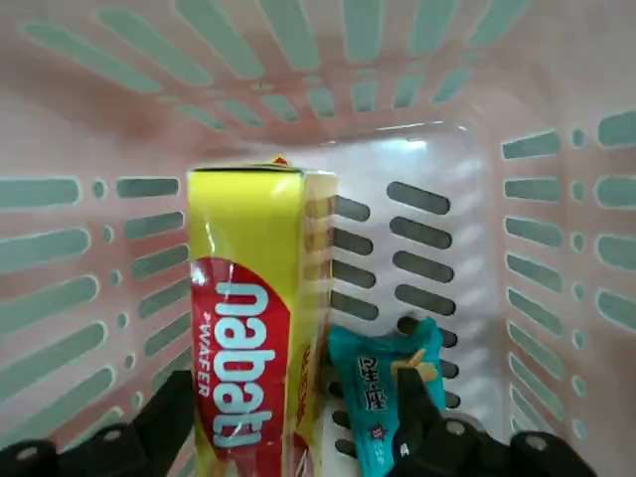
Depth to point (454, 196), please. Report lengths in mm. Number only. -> 197
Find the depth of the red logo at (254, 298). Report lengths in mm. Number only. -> 118
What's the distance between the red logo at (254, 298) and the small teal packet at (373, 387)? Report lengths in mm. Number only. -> 90
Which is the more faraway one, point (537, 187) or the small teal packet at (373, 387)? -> small teal packet at (373, 387)
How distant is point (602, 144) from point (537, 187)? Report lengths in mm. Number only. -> 39
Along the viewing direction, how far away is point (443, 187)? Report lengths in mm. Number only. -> 197
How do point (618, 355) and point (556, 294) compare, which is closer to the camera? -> point (618, 355)
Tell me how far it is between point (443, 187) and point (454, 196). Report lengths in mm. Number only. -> 7
